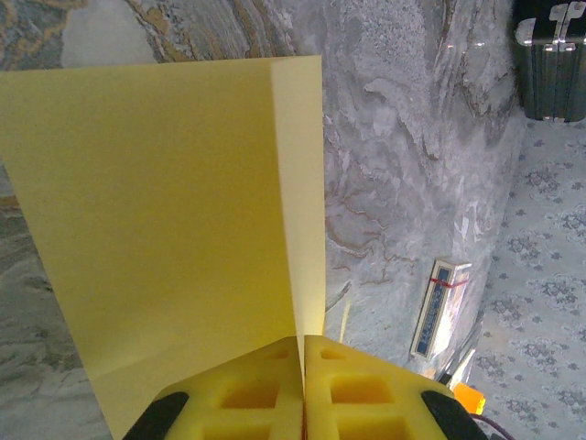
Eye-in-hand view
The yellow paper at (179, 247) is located 1.7 in from the end effector's fingertips.
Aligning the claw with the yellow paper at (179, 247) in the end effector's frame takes 1.3 in left and 0.9 in up.
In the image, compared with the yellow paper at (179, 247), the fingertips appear lower.
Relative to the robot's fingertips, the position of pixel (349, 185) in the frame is higher.
